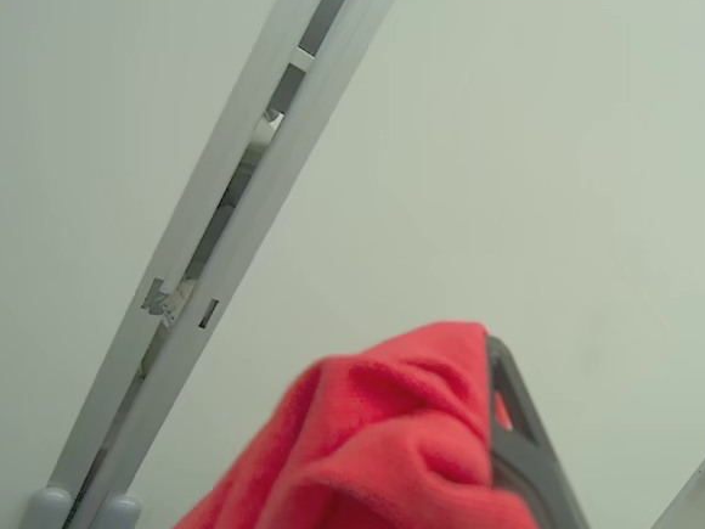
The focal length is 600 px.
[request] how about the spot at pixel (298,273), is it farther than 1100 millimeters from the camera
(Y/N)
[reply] N
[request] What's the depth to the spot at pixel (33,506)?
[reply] ~669 millimeters
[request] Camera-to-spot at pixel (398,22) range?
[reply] ~591 millimeters
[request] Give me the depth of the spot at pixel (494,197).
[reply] ~697 millimeters
